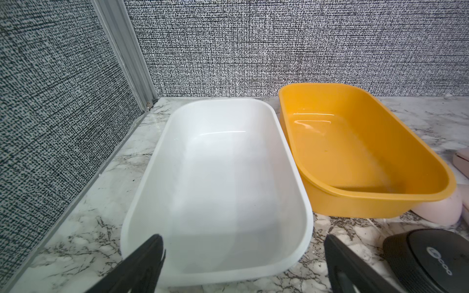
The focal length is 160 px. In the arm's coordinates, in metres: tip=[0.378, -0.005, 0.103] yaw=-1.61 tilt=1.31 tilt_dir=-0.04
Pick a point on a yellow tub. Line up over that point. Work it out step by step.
Yellow tub: pixel (370, 169)
Spot straight below the gripper: (240, 282)
Error right in the picture: about 0.197 m
Error up in the picture: about 0.126 m
Picture right, in the arm's axes = (cos(yaw), sin(yaw)) = (cos(-1.61), sin(-1.61)) = (-0.039, -0.999)
Picture up, in the arm's axes = (-sin(yaw), cos(yaw)) = (0.999, -0.039)
Move = error right * picture right + error up * picture up = 0.197 * (-0.039, -0.999) + 0.126 * (0.999, -0.039) = (0.118, -0.202) m
Target = tip + move = (0.378, -0.005) + (0.118, -0.202) = (0.496, -0.207) m
Distance to move = sqrt(0.118^2 + (-0.202)^2) = 0.234 m
Lined up before moving (within 0.02 m)? 0.234 >= 0.02, so no
